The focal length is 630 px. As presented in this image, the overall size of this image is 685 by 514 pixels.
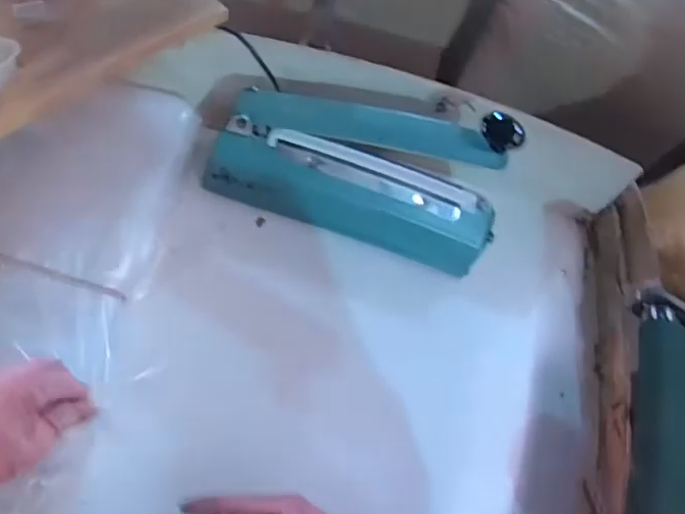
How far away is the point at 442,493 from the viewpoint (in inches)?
23.94

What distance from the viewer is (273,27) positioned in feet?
3.440

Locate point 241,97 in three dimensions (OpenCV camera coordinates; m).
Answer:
(-0.093, -0.160, 0.618)

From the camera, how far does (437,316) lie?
69.2cm

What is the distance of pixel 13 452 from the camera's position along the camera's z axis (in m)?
0.349

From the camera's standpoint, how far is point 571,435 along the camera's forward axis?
672mm

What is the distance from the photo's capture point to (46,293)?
1.689ft

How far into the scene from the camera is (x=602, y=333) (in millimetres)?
742

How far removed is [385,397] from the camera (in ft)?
1.987

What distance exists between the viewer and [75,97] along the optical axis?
21.31 inches
